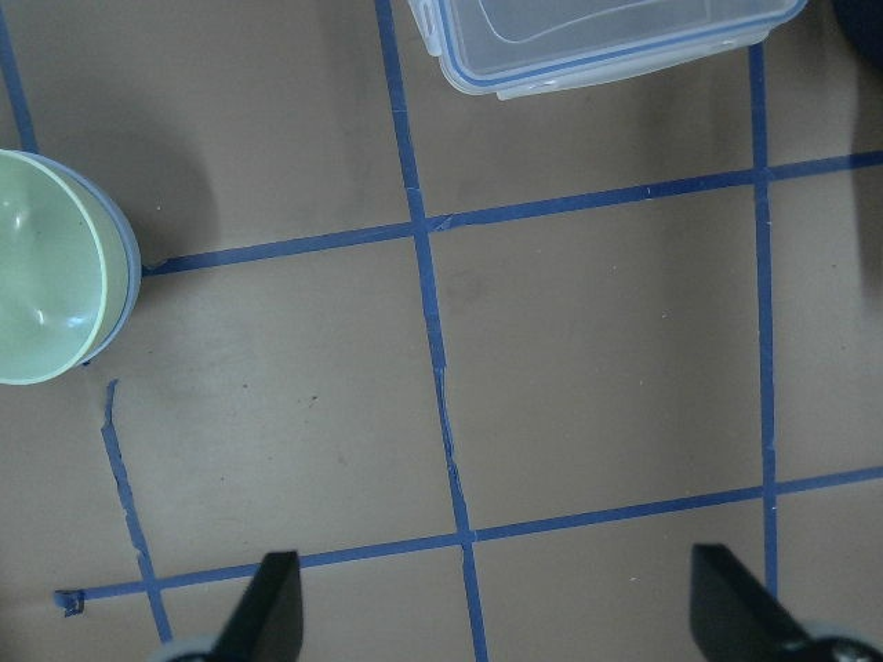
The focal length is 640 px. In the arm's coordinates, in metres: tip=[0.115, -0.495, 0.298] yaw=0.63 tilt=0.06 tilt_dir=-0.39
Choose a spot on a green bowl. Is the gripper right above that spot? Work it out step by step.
Green bowl: pixel (62, 251)
Where the gripper would land: (448, 342)
Offset right in the image ≈ -0.259 m
Offset up in the image ≈ 0.073 m
Image right, in the arm's axes = (cos(yaw), sin(yaw)) = (cos(0.63), sin(0.63)) = (0.808, 0.589)
Image up, in the arm's axes = (-sin(yaw), cos(yaw)) = (-0.589, 0.808)
Move = offset right · image right + offset up · image up = -0.259 · (0.808, 0.589) + 0.073 · (-0.589, 0.808) = (-0.252, -0.094) m
Goal = tip + move = (0.115, -0.495) + (-0.252, -0.094) = (-0.137, -0.589) m
Length of the move = √((-0.252)² + (-0.094)²) = 0.269 m
Lined up (within 0.02 m)? 0.269 ≥ 0.02, so no
